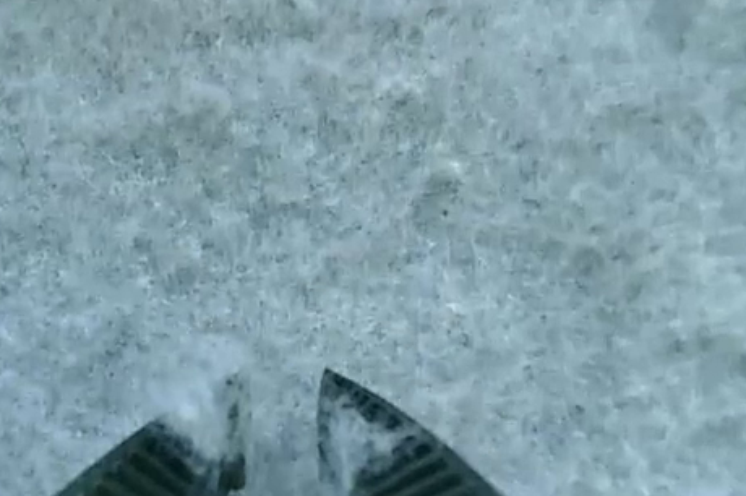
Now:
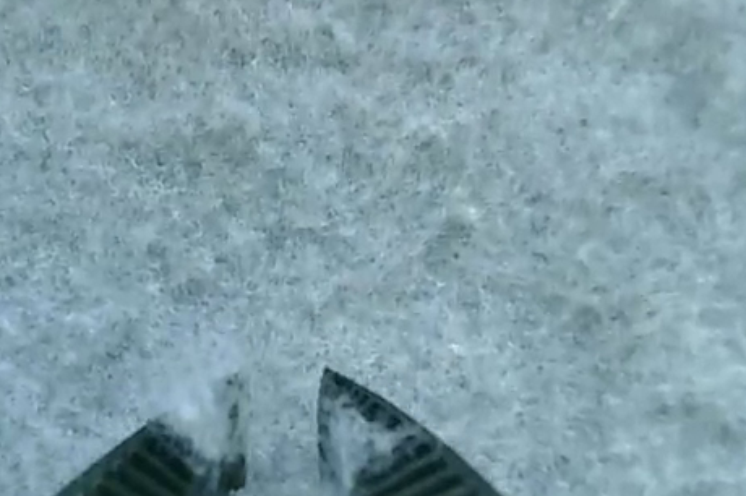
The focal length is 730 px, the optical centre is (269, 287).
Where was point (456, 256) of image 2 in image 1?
[445, 213]
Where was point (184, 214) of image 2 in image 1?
[165, 204]
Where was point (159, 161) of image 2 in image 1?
[136, 154]
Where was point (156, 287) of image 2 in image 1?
[147, 280]
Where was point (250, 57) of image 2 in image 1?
[214, 37]
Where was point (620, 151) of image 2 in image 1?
[603, 84]
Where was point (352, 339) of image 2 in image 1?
[348, 310]
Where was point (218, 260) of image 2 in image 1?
[204, 246]
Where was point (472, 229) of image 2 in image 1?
[459, 183]
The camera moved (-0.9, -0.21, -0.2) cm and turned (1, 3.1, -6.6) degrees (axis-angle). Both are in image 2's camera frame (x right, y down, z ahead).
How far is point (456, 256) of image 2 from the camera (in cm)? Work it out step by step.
Same point in image 1: (445, 213)
Lens distortion: small
Without the rotation = (445, 213) rotated by (-1, -3.1, 6.6) degrees = (410, 245)
Parallax in x = 410 - 456 = -46 px
Pixels from centre = 410 - 269 = 141 px
Depth = (focal length * move right - pixels from centre * move ahead) / parallax = (730 * (-0.9) - 141 * (-0.2)) / (-46) = (-657 - (-28.2)) / (-46) = -628.8 / (-46) = 13.7 cm
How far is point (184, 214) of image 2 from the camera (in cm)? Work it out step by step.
Same point in image 1: (165, 204)
Lens distortion: small
Without the rotation = (165, 204) rotated by (-1, -3.1, 6.6) degrees = (134, 202)
Parallax in x = 134 - 184 = -50 px
Pixels from centre = 134 - 269 = -135 px
Depth = (focal length * move right - pixels from centre * move ahead) / parallax = (730 * (-0.9) - (-135) * (-0.2)) / (-50) = (-657 - 27) / (-50) = -684 / (-50) = 13.7 cm
